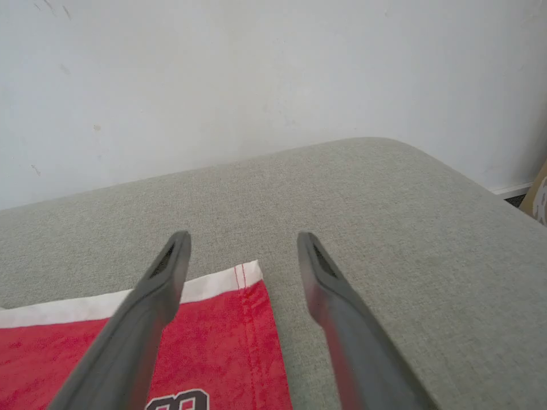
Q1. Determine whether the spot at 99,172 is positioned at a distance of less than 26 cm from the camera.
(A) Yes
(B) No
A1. (B) No

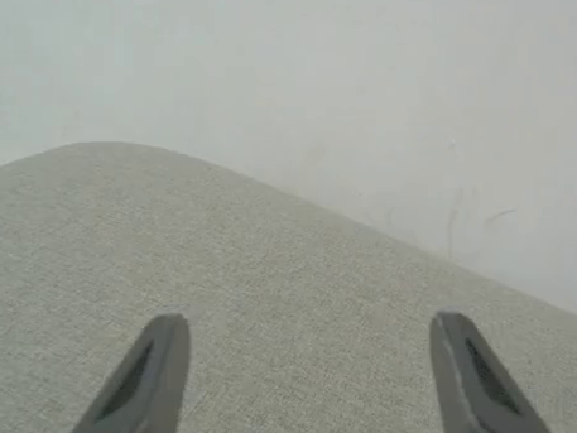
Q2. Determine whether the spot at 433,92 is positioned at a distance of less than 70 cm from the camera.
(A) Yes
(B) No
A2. (A) Yes

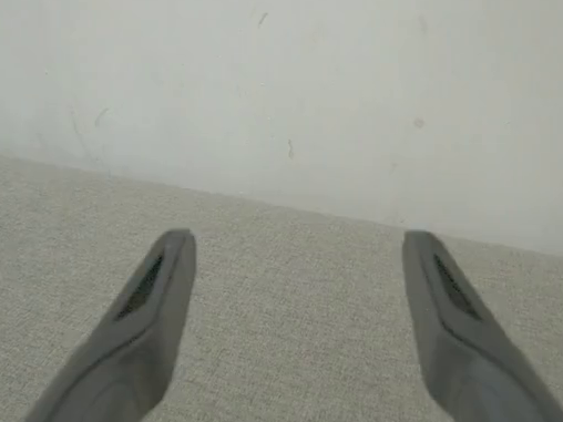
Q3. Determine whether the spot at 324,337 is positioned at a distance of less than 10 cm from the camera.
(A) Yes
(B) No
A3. (B) No

